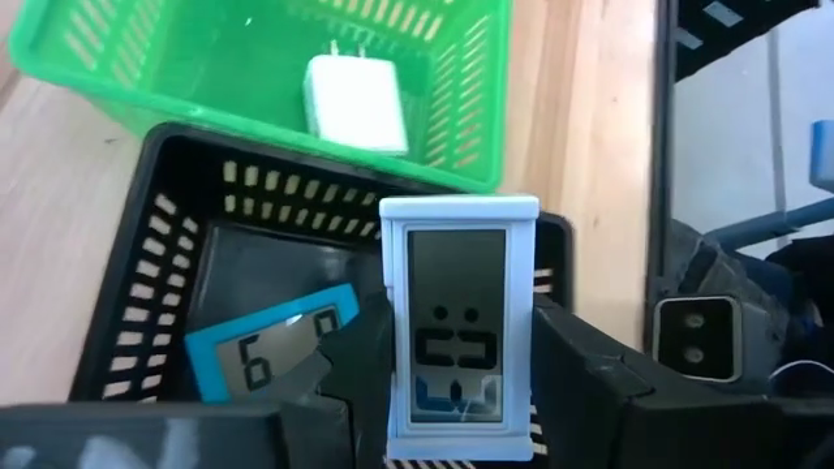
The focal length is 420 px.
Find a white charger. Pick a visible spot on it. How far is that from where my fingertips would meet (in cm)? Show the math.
Where the fingertips would meet: at (459, 312), depth ~ 11.0 cm
White charger: at (352, 90), depth ~ 17.5 cm
Ahead = object depth - fingertip depth = 17.5 - 11.0 = 6.5 cm
Right of the fingertips ~ -3.8 cm
Down from the fingertips ~ -8.0 cm
Total distance = sqrt(ahead**2 + right**2 + down**2) = sqrt(6.5**2 + (-3.8)**2 + (-8.0)**2) = 11.0 cm
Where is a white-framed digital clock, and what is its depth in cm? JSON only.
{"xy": [459, 239], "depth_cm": 9.6}
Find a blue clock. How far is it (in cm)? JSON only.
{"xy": [248, 349], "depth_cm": 15.4}
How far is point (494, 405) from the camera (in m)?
0.10
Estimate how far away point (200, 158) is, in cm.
13.3
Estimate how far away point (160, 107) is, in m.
0.12
